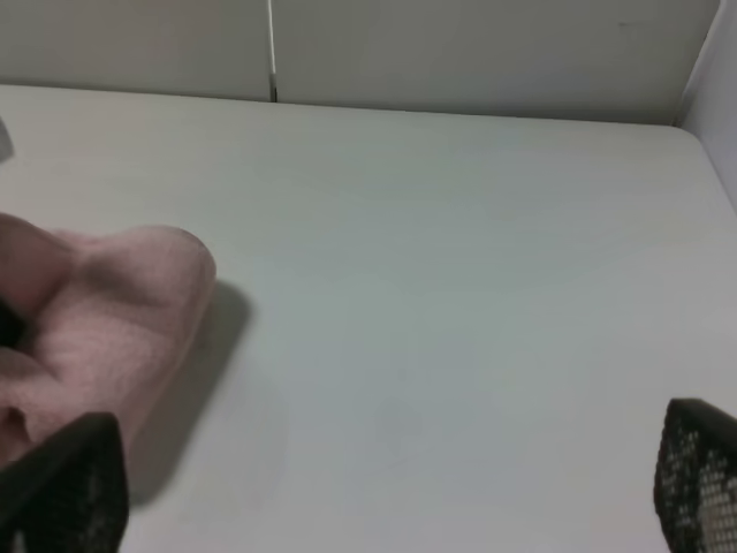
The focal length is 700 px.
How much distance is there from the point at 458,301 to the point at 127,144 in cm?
35.1

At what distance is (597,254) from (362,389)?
0.785 feet

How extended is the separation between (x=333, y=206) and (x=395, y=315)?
135 millimetres

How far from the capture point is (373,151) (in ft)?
2.186

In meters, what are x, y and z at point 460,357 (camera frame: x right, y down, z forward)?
(0.060, 0.053, 0.479)

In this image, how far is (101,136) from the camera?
0.664 meters

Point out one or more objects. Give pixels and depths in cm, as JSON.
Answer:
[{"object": "towel", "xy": [103, 312], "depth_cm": 43.1}]

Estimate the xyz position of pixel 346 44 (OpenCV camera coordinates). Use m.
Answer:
(-0.027, -0.243, 0.729)

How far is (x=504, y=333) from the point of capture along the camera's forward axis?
0.498 meters

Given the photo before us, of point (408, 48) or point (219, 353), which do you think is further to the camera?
point (408, 48)

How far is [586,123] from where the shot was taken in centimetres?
72.4

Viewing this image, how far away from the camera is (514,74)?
29.45 inches

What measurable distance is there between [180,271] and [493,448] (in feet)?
0.750

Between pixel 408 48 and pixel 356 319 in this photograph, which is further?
pixel 408 48

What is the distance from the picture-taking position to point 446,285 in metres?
0.529

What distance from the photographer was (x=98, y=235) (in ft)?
1.809

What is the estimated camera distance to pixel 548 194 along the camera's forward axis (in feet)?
2.056

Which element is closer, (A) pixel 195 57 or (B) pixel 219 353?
(B) pixel 219 353
